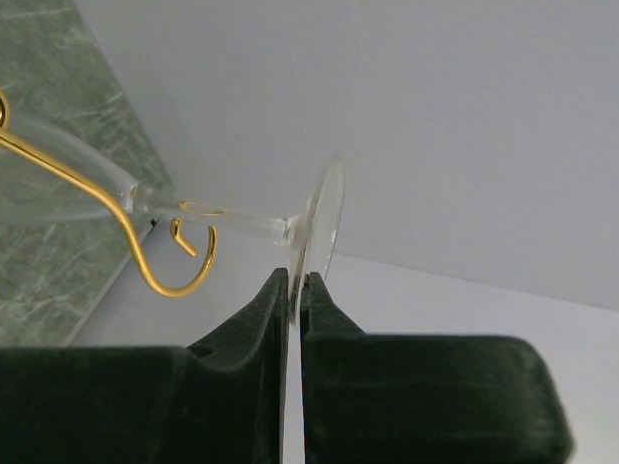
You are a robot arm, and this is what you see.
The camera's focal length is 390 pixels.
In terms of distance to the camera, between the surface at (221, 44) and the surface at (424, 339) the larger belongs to the surface at (221, 44).
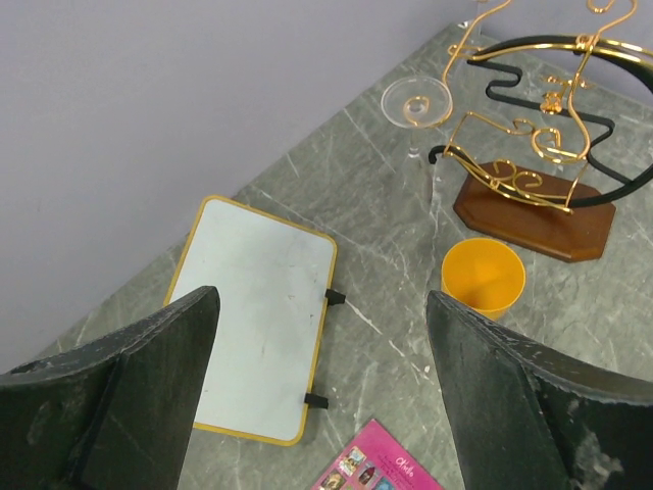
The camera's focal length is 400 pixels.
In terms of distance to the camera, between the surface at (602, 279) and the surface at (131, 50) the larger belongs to the surface at (602, 279).
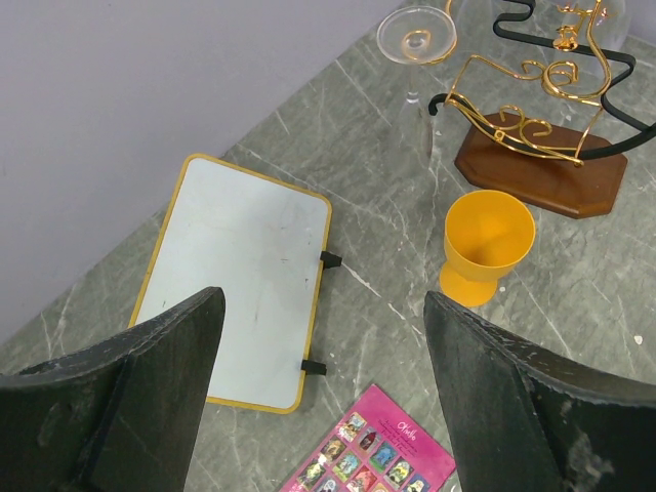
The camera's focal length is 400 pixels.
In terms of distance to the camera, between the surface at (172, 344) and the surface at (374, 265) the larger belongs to the surface at (374, 265).
